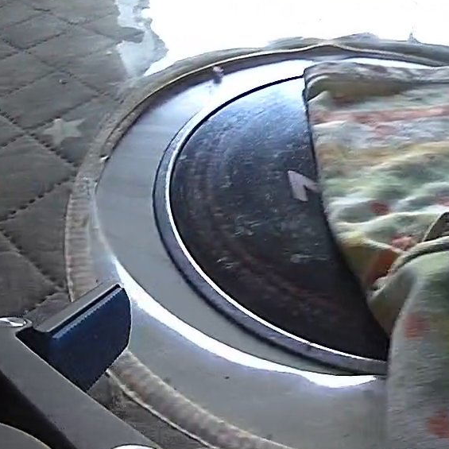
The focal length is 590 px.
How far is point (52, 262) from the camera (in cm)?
23.1
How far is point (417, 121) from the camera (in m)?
0.340
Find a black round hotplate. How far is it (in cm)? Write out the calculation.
Position in the image: (243, 226)
Edges: (183, 274), (327, 226)
Apparent size = sqrt((327 - 183)^2 + (274 - 226)^2) = 152 px
Physical size ≈ 6.8 cm
Distance from the camera = focal length * physical size / apparent size = 590 * 6.8 / 152 = 26.4 cm
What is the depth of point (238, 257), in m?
0.247
